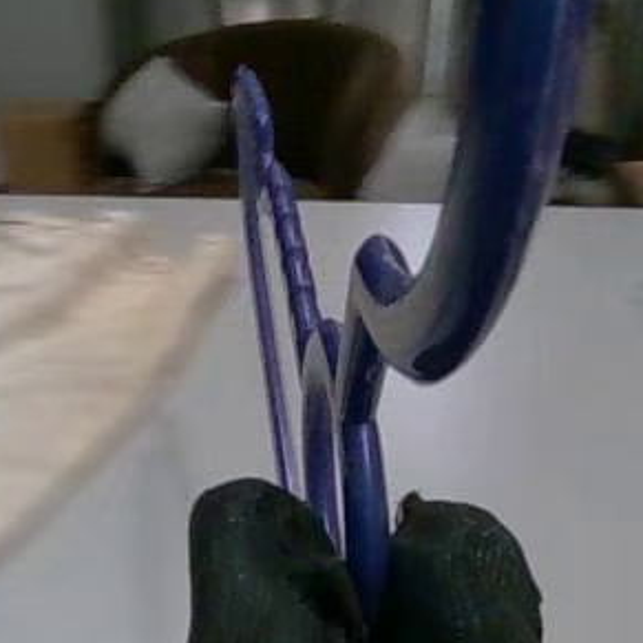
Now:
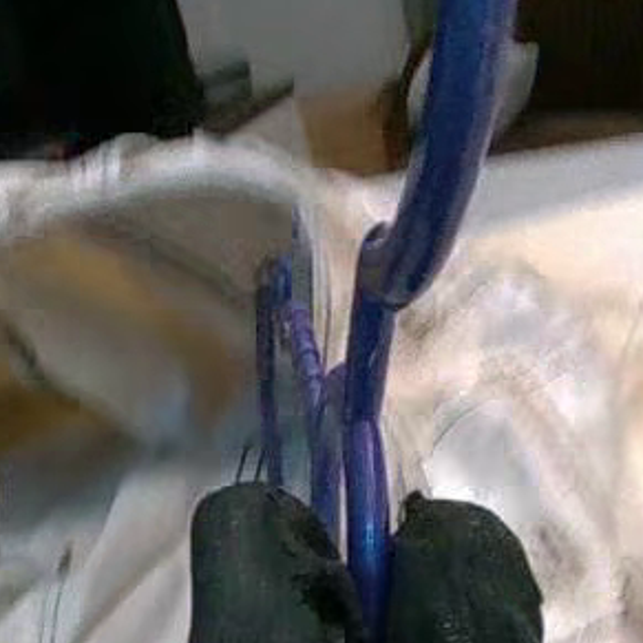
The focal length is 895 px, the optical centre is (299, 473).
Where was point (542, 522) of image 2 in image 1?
hidden
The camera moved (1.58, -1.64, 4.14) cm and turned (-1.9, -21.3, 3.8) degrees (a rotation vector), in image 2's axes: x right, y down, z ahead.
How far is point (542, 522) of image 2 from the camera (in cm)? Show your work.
Match in image 1: hidden, so can't triangulate
Estimated depth: about 25.5 cm
